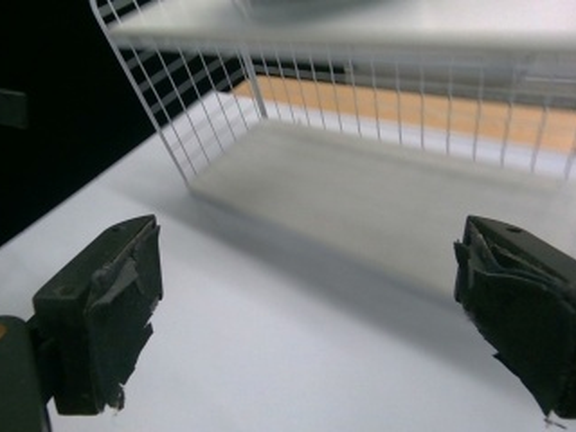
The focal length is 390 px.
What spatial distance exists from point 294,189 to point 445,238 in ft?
0.528

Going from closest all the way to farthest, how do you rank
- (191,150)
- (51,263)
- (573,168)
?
(573,168) < (51,263) < (191,150)

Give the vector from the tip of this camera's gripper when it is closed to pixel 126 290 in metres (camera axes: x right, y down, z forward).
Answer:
(-0.037, 0.008, -0.036)

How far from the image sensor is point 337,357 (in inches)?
11.53

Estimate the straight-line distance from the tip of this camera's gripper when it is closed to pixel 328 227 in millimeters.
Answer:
260

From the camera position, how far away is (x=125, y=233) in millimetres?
85

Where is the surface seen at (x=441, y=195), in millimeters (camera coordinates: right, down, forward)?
(141, -19, 364)

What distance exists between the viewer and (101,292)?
6.8 cm

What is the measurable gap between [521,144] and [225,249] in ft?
1.035

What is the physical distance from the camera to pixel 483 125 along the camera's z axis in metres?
0.437

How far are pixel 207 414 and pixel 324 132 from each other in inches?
13.23

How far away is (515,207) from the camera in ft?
1.097

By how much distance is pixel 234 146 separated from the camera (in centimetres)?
51.2

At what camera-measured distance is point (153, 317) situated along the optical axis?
359 millimetres

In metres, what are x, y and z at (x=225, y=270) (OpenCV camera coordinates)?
(-0.060, 0.053, 0.378)

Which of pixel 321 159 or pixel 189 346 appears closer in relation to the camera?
pixel 189 346

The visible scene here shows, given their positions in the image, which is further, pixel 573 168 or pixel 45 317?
pixel 573 168

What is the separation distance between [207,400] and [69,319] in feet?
0.857

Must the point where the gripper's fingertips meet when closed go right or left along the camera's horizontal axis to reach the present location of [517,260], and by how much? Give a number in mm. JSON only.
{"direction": "right", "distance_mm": 39}

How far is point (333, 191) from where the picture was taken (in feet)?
1.326

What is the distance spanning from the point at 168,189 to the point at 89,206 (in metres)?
0.116

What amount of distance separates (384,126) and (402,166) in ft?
0.276

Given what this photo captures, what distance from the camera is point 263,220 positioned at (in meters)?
0.408

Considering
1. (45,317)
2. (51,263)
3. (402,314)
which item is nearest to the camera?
(45,317)

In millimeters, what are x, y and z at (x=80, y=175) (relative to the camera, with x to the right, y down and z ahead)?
(-358, -70, 658)

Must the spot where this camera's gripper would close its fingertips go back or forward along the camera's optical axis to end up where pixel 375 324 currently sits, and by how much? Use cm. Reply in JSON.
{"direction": "forward", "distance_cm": 19.1}

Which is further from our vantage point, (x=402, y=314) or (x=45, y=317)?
(x=402, y=314)
